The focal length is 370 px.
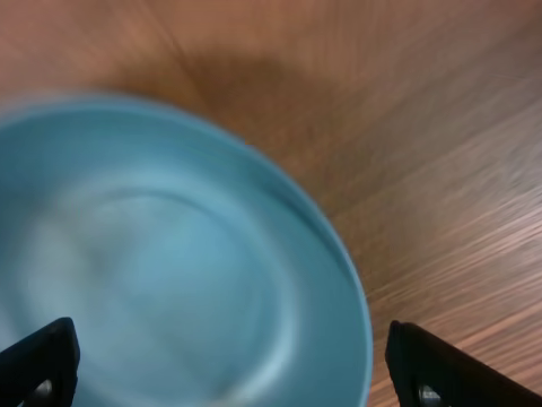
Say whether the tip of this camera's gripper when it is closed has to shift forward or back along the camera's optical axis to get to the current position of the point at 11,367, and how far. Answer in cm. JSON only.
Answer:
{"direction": "back", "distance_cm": 3.1}

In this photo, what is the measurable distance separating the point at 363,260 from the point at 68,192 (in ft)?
0.470

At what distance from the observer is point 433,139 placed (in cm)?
16.4

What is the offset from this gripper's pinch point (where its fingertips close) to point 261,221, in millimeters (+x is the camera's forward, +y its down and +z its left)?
(76, -26, -3)

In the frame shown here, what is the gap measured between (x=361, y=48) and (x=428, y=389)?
0.126m

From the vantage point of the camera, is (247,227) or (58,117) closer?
(58,117)

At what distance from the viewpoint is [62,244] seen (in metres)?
0.175

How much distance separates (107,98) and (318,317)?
142 millimetres

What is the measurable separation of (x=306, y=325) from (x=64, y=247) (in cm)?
12.7

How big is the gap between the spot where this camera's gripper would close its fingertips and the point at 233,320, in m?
0.097

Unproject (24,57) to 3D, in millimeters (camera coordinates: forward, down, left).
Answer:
(151, -64, 108)

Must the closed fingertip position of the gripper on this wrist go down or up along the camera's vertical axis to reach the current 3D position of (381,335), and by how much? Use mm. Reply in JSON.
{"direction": "down", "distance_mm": 32}

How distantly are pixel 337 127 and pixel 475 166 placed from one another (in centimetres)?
6.4

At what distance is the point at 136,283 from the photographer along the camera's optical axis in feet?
0.594

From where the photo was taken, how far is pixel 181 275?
0.591 feet

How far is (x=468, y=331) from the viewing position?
0.189 meters

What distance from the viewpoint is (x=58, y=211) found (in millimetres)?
169

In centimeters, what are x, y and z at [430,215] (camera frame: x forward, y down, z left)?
(17.3, 0.5, -7.3)

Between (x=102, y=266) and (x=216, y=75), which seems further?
(x=102, y=266)

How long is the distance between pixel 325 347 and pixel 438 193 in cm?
9.0

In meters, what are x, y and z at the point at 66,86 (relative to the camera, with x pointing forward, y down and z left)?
(0.155, -0.052, 0.091)

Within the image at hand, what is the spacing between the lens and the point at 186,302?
7.25 inches

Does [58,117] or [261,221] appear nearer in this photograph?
[58,117]

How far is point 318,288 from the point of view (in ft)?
0.587

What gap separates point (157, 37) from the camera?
0.494 feet
